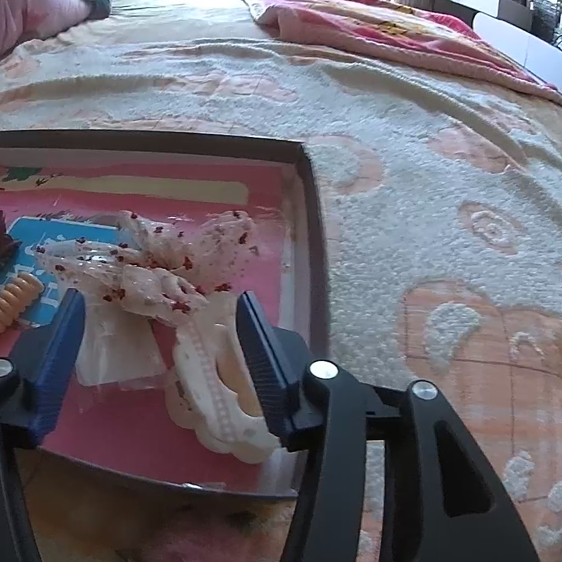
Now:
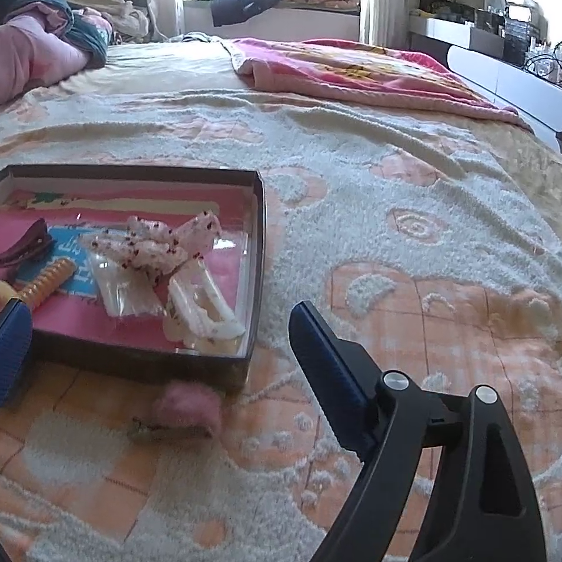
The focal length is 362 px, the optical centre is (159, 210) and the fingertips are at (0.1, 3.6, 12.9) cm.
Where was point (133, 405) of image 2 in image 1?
[121, 524]
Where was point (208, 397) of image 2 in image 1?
[231, 551]
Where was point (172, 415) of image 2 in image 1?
out of view
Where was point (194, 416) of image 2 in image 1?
out of view
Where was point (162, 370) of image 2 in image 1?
[161, 493]
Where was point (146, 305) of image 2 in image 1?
[140, 360]
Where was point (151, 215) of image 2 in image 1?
[154, 202]
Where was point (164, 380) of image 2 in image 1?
[165, 512]
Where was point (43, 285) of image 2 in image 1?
[1, 312]
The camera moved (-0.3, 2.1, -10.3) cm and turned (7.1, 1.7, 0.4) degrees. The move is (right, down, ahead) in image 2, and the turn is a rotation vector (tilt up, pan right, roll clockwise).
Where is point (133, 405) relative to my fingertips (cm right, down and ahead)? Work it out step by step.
In image 1: (121, 524)
Lens distortion: too large to triangulate
Depth ≈ 18.9 cm
Right of the camera ≈ -1.5 cm
Down from the camera ≈ 11.4 cm
From the fingertips = (right, down, depth) − fingertips = (-1.5, 11.4, 18.9) − (0.1, 3.6, 12.9) = (-1.6, 7.8, 6.0) cm
Would the fingertips close on that exact spot? no
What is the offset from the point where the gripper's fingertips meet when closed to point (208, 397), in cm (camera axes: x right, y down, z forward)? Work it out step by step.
In image 1: (231, 551)
Lens distortion: too large to triangulate
Depth ≈ 16.3 cm
Right of the camera ≈ 2.5 cm
Down from the camera ≈ 9.4 cm
From the fingertips = (right, down, depth) − fingertips = (2.5, 9.4, 16.3) − (0.1, 3.6, 12.9) = (2.4, 5.8, 3.4) cm
Would the fingertips close on that exact spot? no
